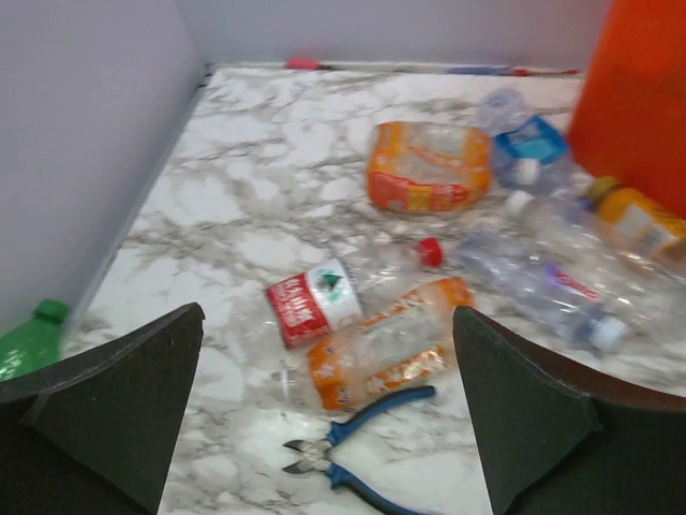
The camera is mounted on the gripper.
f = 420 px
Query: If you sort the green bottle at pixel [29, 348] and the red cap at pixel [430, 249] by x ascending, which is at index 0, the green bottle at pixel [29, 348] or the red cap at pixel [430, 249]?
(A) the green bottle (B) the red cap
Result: (A) the green bottle
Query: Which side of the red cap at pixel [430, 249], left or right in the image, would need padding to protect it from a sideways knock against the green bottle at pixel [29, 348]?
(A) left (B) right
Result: (A) left
